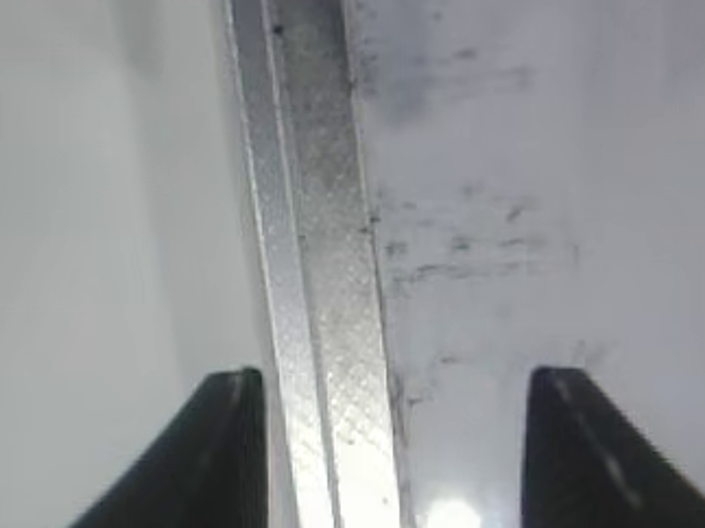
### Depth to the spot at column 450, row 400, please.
Roughly 175 mm.

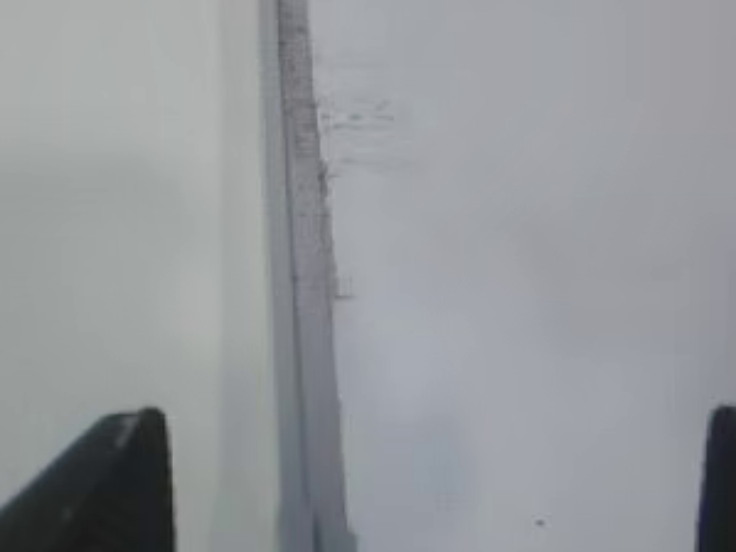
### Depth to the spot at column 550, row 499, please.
Roughly 331 mm.

